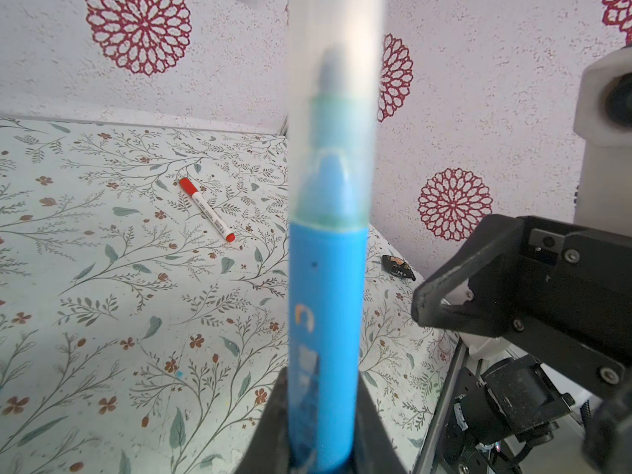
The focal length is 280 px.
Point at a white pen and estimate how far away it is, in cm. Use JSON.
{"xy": [184, 182], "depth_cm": 49.5}
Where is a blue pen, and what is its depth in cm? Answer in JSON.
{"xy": [338, 3], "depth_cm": 4.0}
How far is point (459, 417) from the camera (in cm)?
43.3
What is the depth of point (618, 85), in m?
0.110
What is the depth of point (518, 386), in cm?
36.8
